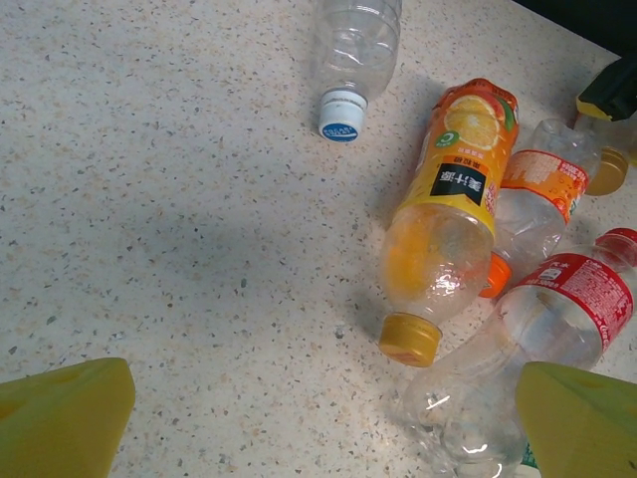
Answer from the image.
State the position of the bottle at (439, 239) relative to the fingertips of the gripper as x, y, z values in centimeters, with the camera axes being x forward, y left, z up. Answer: (11.4, -6.3, 3.4)
